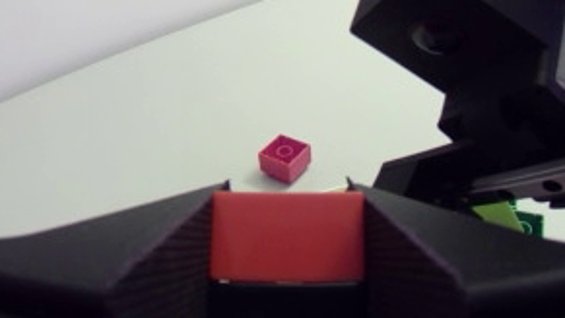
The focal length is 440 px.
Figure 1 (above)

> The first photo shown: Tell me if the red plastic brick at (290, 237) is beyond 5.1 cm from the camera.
Yes.
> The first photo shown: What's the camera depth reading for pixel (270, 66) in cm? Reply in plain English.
52.4 cm or so.
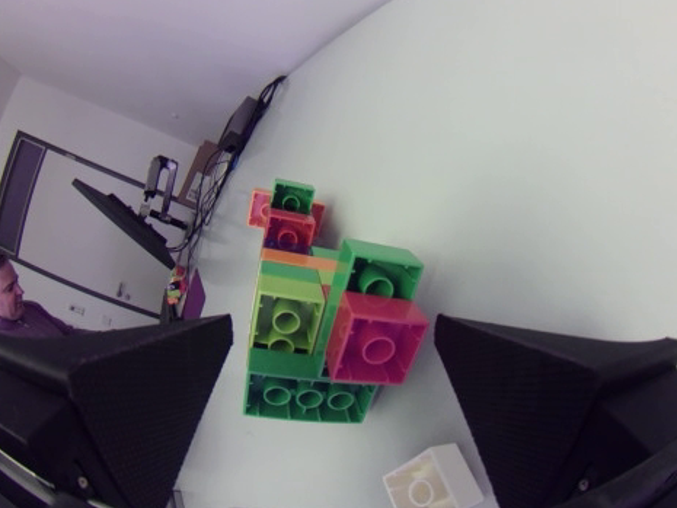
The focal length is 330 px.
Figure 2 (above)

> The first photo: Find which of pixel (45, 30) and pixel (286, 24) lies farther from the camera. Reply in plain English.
Pixel (286, 24) sits farther back.
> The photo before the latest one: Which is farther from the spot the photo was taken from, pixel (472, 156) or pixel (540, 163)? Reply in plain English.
Pixel (472, 156), it's more distant.
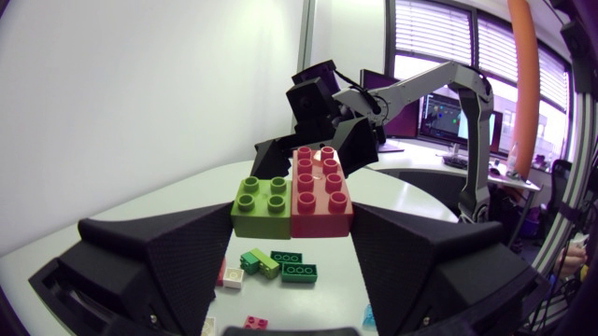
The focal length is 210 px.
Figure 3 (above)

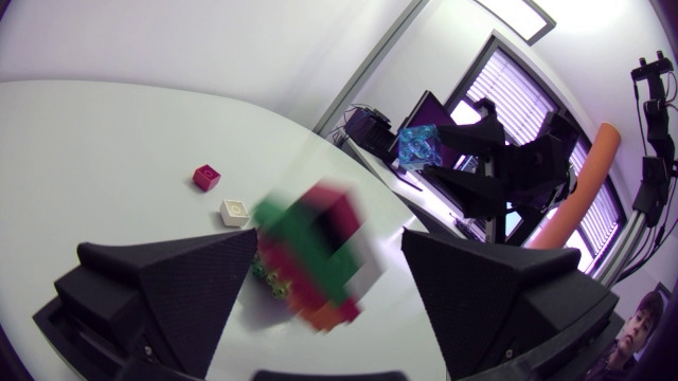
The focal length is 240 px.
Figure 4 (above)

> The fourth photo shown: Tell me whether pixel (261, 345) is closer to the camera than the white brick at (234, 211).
Yes.
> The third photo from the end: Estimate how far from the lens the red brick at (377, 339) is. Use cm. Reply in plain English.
I'd say 12.1 cm.
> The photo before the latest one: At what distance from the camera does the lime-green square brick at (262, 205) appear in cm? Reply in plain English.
Looks like 11.7 cm.
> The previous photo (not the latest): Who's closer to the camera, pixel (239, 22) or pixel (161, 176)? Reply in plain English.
It looks like pixel (161, 176) is nearer.
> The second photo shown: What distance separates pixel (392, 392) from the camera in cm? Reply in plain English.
Approximately 16.8 cm.
